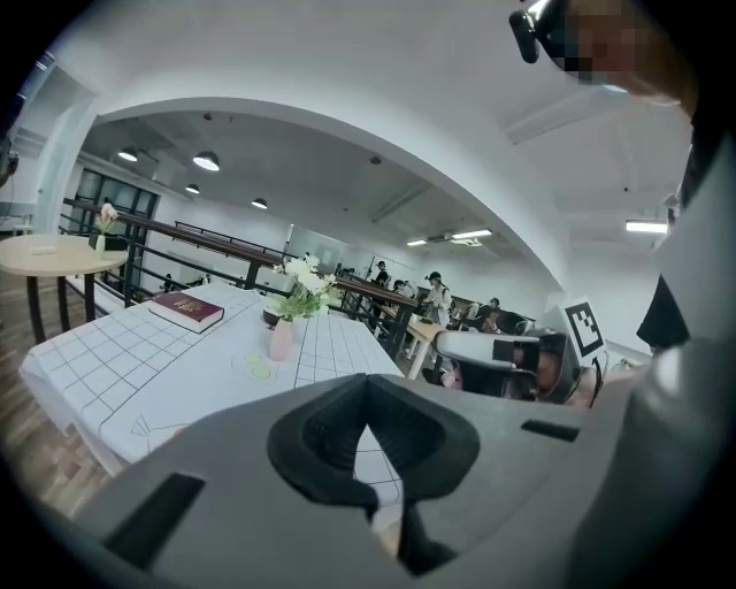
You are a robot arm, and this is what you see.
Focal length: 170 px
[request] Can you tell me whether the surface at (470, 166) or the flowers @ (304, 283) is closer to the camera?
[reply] the flowers @ (304, 283)
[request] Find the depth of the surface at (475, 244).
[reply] 3.96 m
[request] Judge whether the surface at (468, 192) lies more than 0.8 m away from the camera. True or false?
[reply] true
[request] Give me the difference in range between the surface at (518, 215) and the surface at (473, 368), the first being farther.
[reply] 1.52 m
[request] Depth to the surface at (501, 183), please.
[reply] 1.55 m
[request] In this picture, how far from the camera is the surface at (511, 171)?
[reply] 1.59 m
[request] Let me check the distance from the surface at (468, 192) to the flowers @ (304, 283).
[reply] 1.76 m
